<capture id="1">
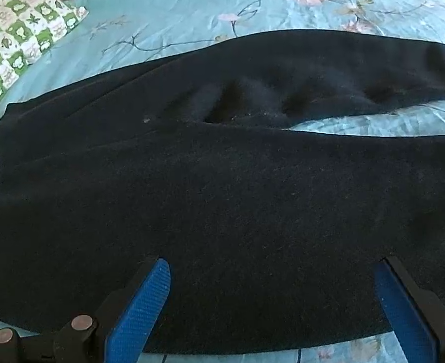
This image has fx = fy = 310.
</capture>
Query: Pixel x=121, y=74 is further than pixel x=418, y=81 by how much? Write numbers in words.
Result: seven centimetres
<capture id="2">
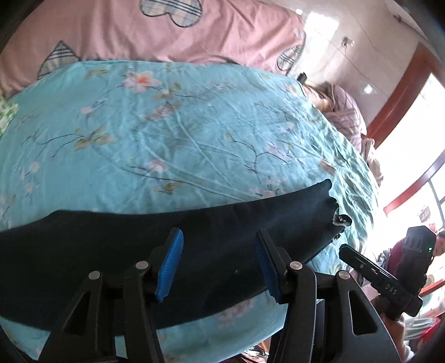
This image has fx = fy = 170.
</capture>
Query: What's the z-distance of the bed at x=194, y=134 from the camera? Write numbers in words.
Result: thirty-one centimetres
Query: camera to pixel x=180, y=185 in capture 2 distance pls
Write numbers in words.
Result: twenty-five centimetres
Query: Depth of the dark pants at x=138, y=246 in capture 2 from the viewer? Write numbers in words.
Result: eighteen centimetres
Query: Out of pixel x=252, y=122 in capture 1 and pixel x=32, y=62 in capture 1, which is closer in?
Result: pixel x=252, y=122 in capture 1
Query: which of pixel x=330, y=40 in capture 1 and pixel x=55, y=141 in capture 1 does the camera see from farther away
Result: pixel x=330, y=40 in capture 1
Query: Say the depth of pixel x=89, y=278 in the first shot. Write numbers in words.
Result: eighteen centimetres
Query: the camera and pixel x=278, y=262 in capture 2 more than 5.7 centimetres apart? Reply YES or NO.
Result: YES
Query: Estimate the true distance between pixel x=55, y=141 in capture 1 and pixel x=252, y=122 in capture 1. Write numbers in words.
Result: nineteen centimetres
